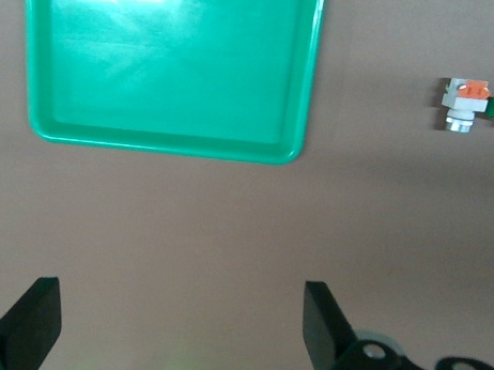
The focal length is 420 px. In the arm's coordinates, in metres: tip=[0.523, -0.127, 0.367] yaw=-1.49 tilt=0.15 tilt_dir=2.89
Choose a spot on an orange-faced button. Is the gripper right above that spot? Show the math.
Orange-faced button: pixel (464, 98)
Going straight down, the gripper lands at: (214, 130)
Error right in the picture ≈ 0.289 m
Error up in the picture ≈ 0.040 m
Picture right, in the arm's axes = (cos(yaw), sin(yaw)) = (cos(-1.49), sin(-1.49)) = (0.081, -0.997)
Picture up, in the arm's axes = (-sin(yaw), cos(yaw)) = (0.997, 0.081)
Move = error right * picture right + error up * picture up = 0.289 * (0.081, -0.997) + 0.040 * (0.997, 0.081) = (0.063, -0.285) m
New position = tip + move = (0.523, -0.127) + (0.063, -0.285) = (0.586, -0.412) m
Length of the move = sqrt(0.063^2 + (-0.285)^2) = 0.292 m
Lined up (within 0.02 m)? 0.292 >= 0.02, so no
